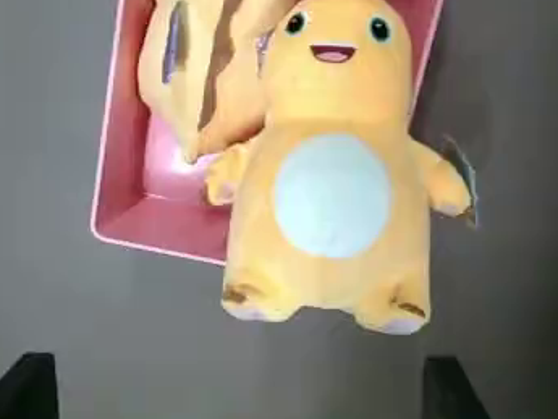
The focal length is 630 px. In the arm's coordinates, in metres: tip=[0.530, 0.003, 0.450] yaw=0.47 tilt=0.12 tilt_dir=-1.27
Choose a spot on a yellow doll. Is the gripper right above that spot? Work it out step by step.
Yellow doll: pixel (333, 190)
Going straight down, the gripper lands at: (282, 130)
Gap right in the picture: about 0.035 m
Gap up in the picture: about -0.030 m
Picture right, in the arm's axes = (cos(yaw), sin(yaw)) = (cos(0.47), sin(0.47)) = (0.892, 0.453)
Picture up, in the arm's axes = (-sin(yaw), cos(yaw)) = (-0.453, 0.892)
Move = gap right * picture right + gap up * picture up = 0.035 * (0.892, 0.453) + (-0.030) * (-0.453, 0.892) = (0.045, -0.011) m
Target = tip + move = (0.530, 0.003) + (0.045, -0.011) = (0.575, -0.008) m
Distance to move = sqrt(0.045^2 + (-0.011)^2) = 0.046 m
Lined up (within 0.02 m)? 0.046 >= 0.02, so no
